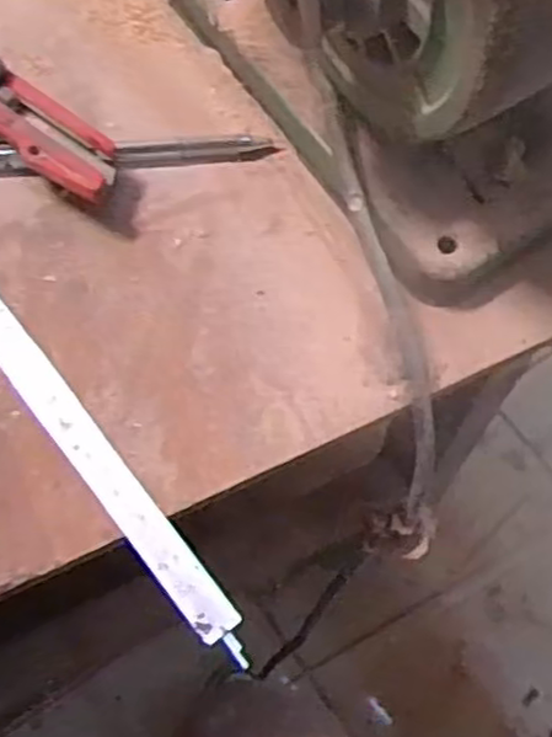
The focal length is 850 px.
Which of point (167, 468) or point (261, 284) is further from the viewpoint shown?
point (261, 284)

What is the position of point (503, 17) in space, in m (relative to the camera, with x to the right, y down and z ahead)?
(0.068, -0.104, 0.264)

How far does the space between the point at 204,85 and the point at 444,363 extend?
0.593 ft

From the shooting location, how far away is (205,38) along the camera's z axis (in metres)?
0.43

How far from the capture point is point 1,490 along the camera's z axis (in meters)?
0.34

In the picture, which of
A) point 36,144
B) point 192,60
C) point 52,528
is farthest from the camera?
point 192,60

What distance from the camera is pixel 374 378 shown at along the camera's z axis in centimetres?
36.5

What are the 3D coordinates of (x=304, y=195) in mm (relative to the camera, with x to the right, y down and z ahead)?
(13, -79, 398)

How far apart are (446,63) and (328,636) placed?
0.81 meters

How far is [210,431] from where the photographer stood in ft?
1.16

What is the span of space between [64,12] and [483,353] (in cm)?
27.1

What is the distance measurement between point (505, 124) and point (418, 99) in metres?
0.07

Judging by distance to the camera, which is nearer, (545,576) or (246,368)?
(246,368)

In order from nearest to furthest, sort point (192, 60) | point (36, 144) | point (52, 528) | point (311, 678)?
point (52, 528), point (36, 144), point (192, 60), point (311, 678)

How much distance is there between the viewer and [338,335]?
0.37 metres

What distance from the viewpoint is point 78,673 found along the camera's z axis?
37.74 inches

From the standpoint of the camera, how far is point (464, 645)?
1.00 m

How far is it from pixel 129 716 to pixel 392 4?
869 mm

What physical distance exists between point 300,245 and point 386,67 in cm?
8.9

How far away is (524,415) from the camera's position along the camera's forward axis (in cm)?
112.6

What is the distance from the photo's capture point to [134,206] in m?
0.39

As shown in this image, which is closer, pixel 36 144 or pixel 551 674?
pixel 36 144

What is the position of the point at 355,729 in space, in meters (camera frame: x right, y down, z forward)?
(0.092, 0.414, 0.960)
